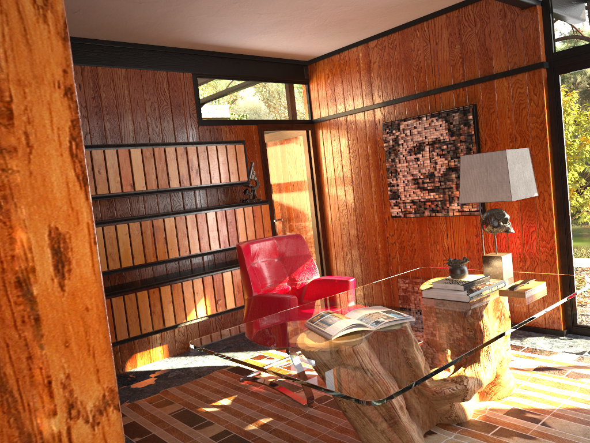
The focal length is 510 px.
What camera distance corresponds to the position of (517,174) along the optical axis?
9.13 ft

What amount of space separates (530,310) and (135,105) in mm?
3260

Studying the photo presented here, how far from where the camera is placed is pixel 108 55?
398 cm

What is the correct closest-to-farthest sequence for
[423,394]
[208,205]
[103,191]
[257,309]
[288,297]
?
[423,394] < [288,297] < [257,309] < [103,191] < [208,205]

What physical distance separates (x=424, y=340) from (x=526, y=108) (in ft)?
7.97

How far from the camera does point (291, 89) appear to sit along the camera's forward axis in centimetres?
524

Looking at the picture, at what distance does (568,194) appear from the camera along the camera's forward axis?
3657 mm

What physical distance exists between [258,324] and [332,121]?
310 cm

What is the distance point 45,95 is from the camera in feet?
1.51

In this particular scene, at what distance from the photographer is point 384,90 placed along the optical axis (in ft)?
15.3

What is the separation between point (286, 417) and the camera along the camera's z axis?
290 cm

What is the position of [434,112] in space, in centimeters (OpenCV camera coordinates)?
(115, -90, 424)

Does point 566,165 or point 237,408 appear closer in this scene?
point 237,408

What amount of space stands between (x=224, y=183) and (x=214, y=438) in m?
2.17

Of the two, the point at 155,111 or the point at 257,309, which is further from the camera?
the point at 155,111

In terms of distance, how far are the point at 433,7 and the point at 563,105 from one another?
4.14 feet

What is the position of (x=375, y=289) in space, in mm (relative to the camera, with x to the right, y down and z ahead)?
(481, 406, 3035)

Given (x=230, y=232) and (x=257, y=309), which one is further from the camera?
(x=230, y=232)

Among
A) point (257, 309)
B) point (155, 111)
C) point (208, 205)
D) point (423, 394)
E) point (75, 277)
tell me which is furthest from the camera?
point (208, 205)

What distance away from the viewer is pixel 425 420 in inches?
100

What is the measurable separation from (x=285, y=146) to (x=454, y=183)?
6.87ft

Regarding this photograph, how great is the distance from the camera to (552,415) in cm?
259

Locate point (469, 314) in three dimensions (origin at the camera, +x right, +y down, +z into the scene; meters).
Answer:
(0.79, 0.42, 2.32)
